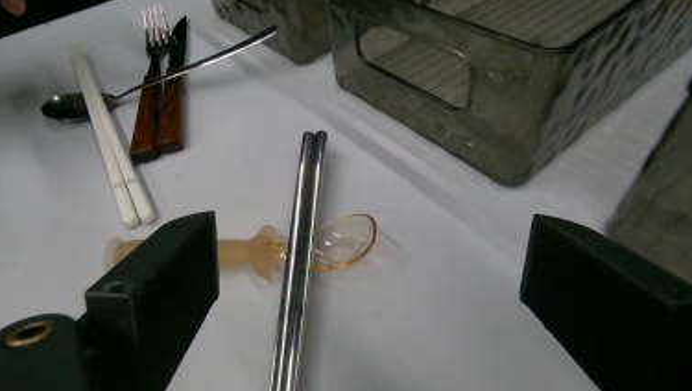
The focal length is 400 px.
- farther from camera: the spot at pixel <48, 192> or the translucent amber spoon at <346, 242>?
1) the spot at pixel <48, 192> 2) the translucent amber spoon at <346, 242>
- 1)
- Distance between the spot at pixel <242, 39> and the translucent amber spoon at <346, 242> please
1) 9.5 inches 2) 5.7 inches
- 1)
- Distance of the spot at pixel <242, 39> from the lens?
1) 7.1 inches 2) 13.8 inches
- 2)
